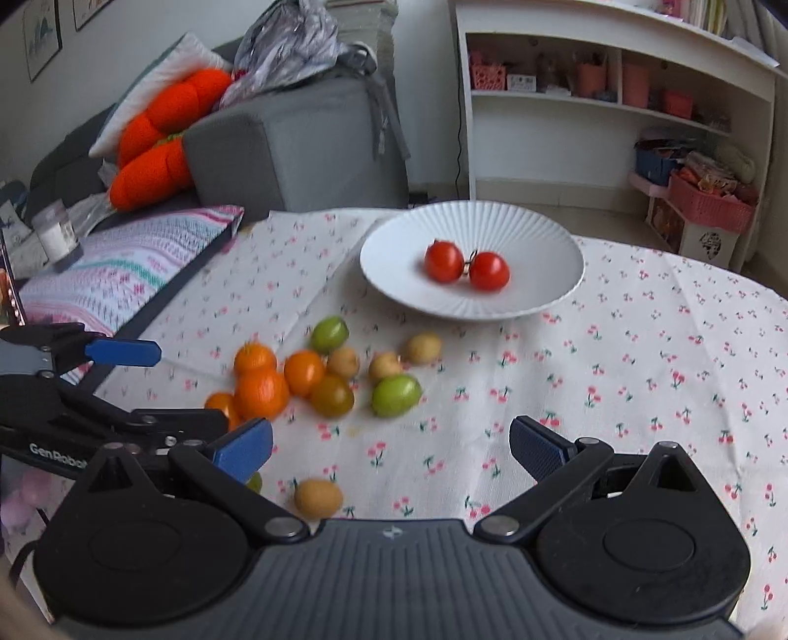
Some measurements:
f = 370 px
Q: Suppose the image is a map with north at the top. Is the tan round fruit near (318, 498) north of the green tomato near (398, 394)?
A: no
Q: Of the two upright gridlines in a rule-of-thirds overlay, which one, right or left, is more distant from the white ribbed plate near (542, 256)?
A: left
